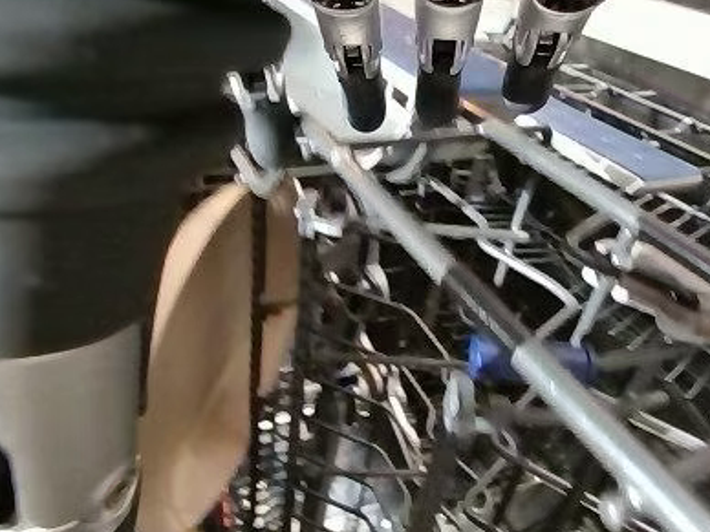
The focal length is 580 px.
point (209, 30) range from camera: 0.06 meters
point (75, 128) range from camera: 0.06 meters
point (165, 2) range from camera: 0.05 meters
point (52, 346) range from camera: 0.07 meters
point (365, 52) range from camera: 0.16 meters
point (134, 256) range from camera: 0.07 meters
